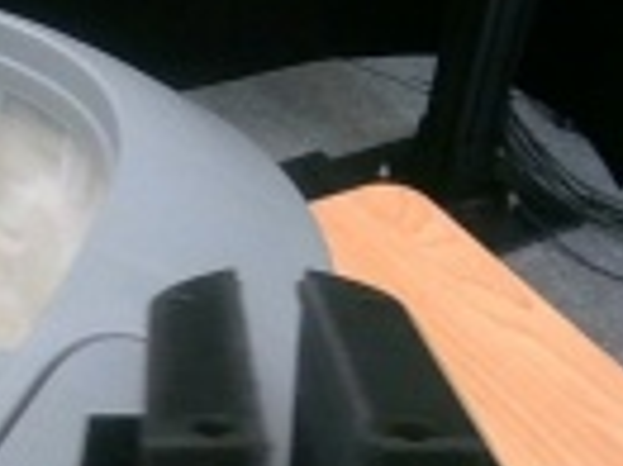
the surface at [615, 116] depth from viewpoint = 153 centimeters
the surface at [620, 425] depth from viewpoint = 48 centimeters
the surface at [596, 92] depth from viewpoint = 154 centimeters
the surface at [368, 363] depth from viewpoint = 9 centimeters
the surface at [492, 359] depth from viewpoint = 50 centimeters
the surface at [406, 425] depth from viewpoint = 8 centimeters
